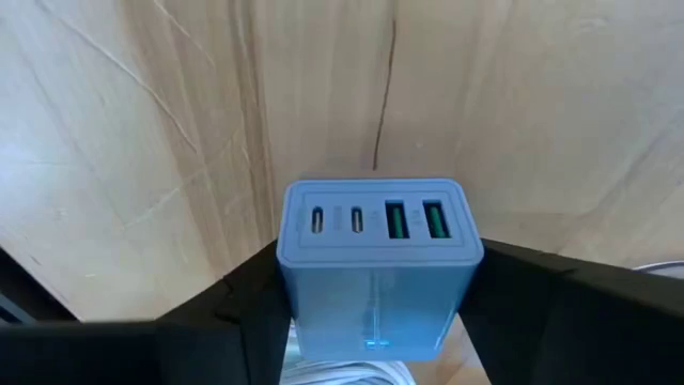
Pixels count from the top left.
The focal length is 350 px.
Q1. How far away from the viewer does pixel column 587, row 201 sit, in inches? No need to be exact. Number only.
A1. 4

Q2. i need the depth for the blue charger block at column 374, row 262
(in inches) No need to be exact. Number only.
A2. 3

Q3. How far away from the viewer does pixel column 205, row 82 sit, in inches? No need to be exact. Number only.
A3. 3

